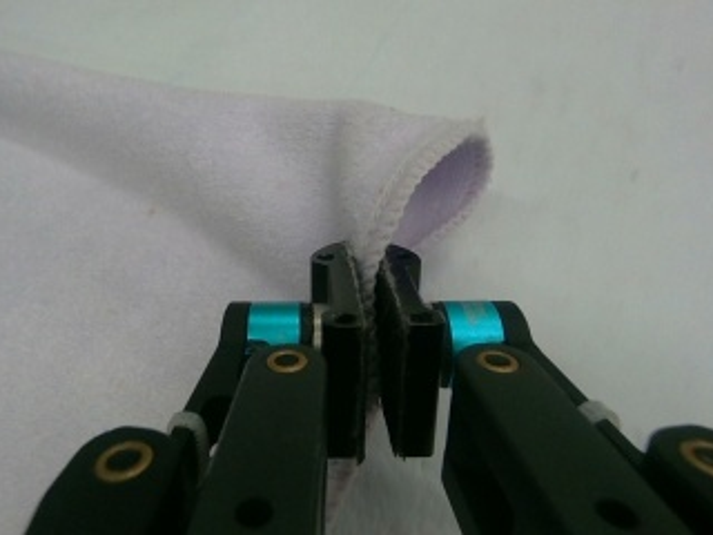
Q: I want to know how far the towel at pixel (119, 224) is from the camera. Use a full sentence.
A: The towel at pixel (119, 224) lies at roughly 15.2cm from the camera.
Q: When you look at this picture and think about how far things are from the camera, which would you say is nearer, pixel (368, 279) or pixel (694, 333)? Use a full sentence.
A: Of pixel (368, 279) and pixel (694, 333), the one in front from the camera's view is pixel (368, 279).
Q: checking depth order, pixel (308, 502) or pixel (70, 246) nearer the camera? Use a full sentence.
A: Looking at pixel (308, 502) and pixel (70, 246), what sits nearer the lens is pixel (308, 502).
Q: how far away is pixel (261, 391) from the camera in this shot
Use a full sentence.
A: The distance between the camera and pixel (261, 391) comes out to 6.2cm.
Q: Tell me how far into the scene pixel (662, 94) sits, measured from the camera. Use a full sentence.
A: Measured from the camera, pixel (662, 94) is 16.5cm away.
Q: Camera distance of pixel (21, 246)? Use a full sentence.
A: In this image, the depth of pixel (21, 246) is roughly 15.0cm.
